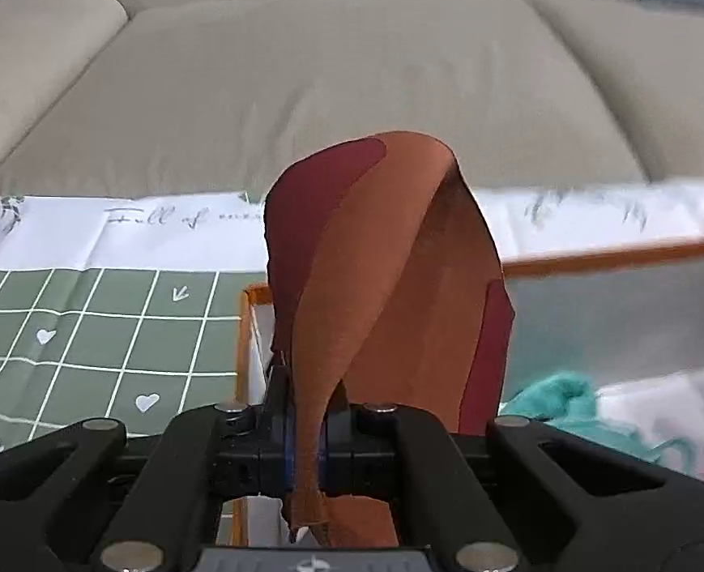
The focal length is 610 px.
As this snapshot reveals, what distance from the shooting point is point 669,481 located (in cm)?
7.1

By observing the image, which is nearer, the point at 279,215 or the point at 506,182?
the point at 279,215

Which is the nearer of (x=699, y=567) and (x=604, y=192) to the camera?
(x=699, y=567)

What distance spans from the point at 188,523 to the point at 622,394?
1.054 ft

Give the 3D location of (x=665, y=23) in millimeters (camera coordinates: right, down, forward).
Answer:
(494, -393, 784)

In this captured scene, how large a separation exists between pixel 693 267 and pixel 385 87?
1.449 ft

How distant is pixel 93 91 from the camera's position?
27.49 inches

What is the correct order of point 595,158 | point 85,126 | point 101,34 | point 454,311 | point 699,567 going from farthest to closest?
point 101,34 > point 85,126 > point 595,158 > point 454,311 > point 699,567

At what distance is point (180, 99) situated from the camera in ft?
2.15

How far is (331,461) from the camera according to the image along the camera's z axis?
9.9cm

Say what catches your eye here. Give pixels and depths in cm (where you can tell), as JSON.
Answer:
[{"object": "brown face mask", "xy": [384, 296]}, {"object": "green checked tablecloth", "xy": [52, 337], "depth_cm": 38.3}]

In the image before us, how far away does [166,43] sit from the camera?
2.608ft

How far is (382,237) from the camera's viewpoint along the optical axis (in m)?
0.13

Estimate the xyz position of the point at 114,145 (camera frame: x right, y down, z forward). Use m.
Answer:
(-0.249, -0.145, 0.590)

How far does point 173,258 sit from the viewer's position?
1.454ft

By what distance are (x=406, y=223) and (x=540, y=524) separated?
80mm

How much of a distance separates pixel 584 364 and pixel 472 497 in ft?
0.88

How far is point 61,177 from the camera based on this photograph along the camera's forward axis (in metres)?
0.56
